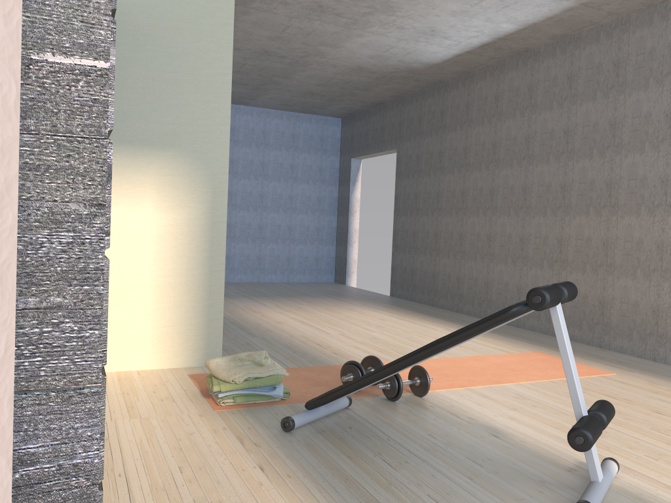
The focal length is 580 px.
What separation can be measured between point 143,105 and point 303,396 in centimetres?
196

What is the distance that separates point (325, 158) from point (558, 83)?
15.8ft

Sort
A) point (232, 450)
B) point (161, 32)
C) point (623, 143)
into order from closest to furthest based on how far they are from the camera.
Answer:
point (232, 450) → point (161, 32) → point (623, 143)

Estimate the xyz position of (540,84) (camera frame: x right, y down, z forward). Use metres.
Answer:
(1.98, -1.62, 5.63)

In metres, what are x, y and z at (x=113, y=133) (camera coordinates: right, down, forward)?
(-1.31, -0.70, 3.42)

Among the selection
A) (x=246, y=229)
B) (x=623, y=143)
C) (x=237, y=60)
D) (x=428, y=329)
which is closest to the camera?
(x=623, y=143)

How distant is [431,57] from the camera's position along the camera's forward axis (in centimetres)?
613

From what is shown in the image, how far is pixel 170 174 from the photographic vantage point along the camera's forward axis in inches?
140

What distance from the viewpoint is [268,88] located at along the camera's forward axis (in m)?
7.83

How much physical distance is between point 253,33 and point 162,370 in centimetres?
351

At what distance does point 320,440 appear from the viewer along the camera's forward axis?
2515 mm

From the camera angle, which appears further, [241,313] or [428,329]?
[241,313]

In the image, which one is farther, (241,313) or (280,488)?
(241,313)

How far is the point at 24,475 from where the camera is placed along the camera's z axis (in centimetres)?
60

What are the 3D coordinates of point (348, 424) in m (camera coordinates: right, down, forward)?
(0.06, 0.81, 2.74)

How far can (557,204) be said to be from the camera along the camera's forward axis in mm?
5395

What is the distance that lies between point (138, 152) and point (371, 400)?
200 centimetres

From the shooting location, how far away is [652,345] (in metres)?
4.49

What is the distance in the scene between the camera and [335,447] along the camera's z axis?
8.03 ft

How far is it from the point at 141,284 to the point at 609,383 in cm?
302

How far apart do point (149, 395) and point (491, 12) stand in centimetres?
398

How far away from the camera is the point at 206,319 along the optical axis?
3.71 meters

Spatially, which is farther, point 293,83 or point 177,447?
point 293,83
